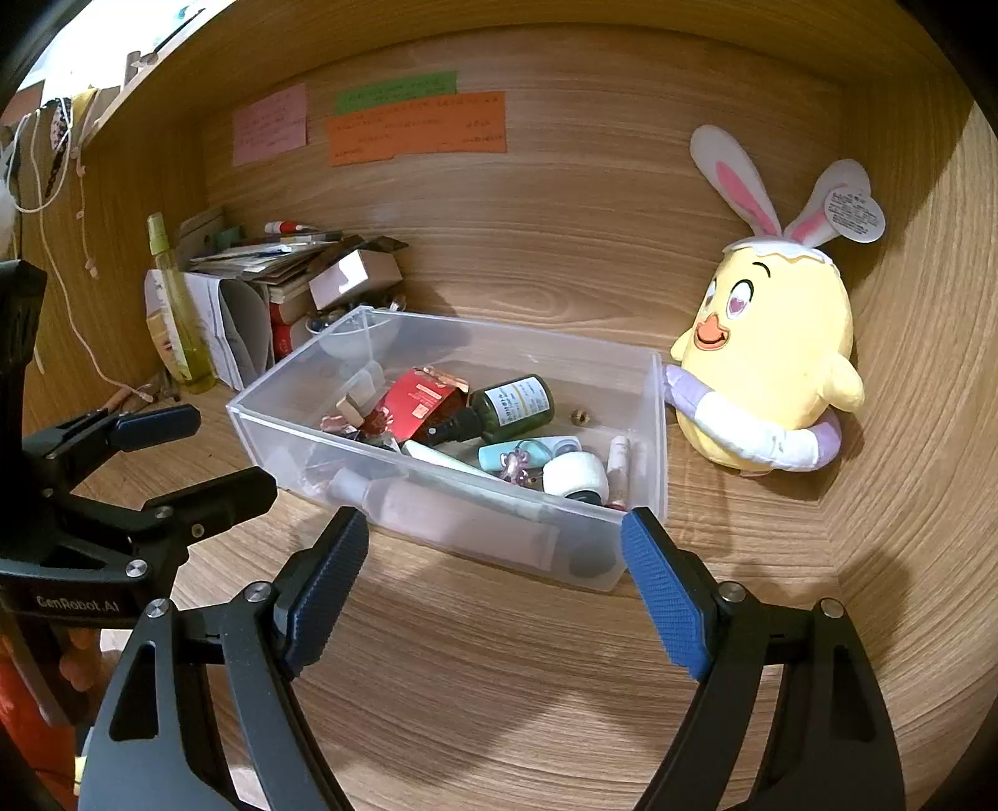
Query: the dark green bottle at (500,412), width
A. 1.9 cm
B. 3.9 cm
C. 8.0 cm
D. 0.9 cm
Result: B
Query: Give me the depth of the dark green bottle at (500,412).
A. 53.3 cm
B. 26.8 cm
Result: B
